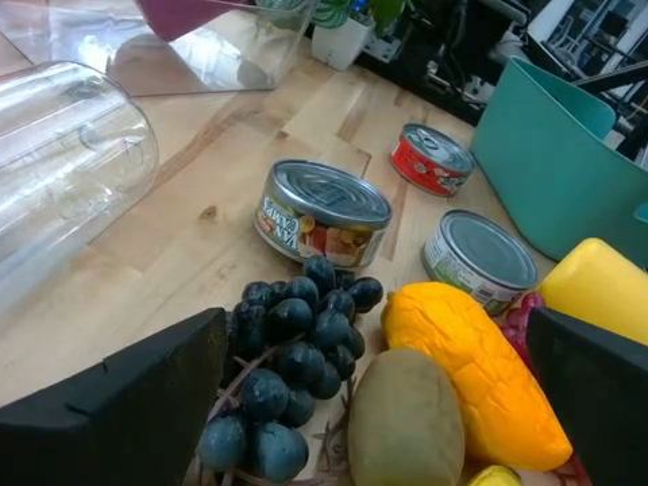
distance camera to the brown kiwi-like fruit at <408, 413> (centimetres): 17.4
measured distance the dark grapes at <290, 354> to the brown kiwi-like fruit at <408, 413> (centimetres): 5.3
spatial distance the point at <84, 173> to the point at <381, 149> (centimetres): 31.8
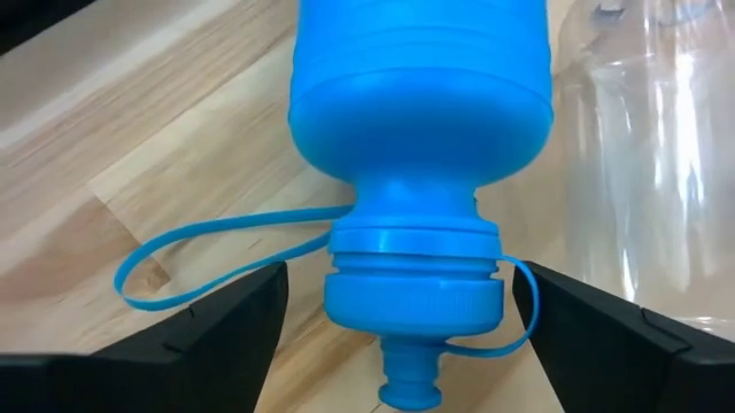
distance camera to the point at <249, 108> (centimetres): 13.5
measured distance the blue bottle at <420, 149> to the point at <365, 157> (centimetres): 1.2
spatial distance the point at <202, 174> to the point at <657, 108> (centimetres): 19.9
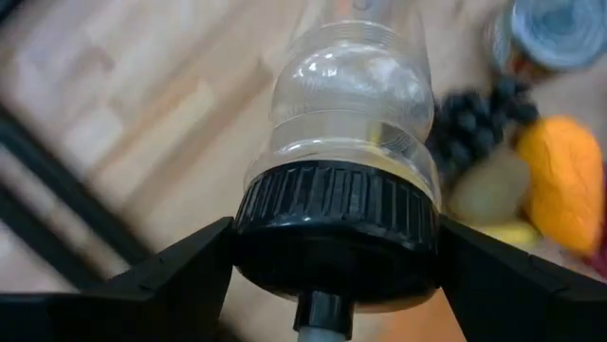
distance camera to the bottle at <346, 161> (centimetres): 8.5
measured distance the bottle at <346, 161> to the orange fruit at <560, 185> (centimetres): 25.8
spatial distance the point at <23, 209> to the point at <262, 72> (centimetres): 25.6
